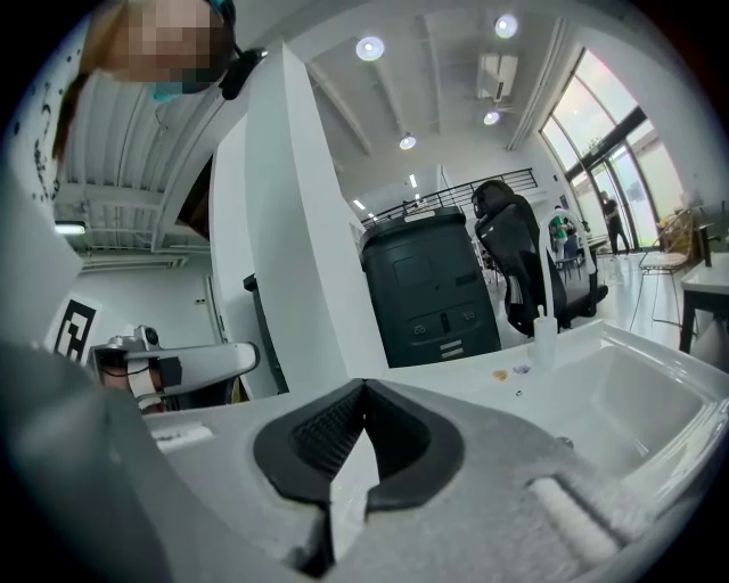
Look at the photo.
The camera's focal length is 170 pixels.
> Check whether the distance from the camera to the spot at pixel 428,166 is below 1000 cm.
yes
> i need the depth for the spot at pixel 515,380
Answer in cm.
Depth: 29.3 cm.
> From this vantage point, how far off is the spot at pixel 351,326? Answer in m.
The camera is 0.399 m from the spot at pixel 351,326.
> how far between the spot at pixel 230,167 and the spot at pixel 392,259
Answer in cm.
Around 153.7 cm, point to point.
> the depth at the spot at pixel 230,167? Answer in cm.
100.5 cm.
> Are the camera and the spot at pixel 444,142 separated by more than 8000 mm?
no
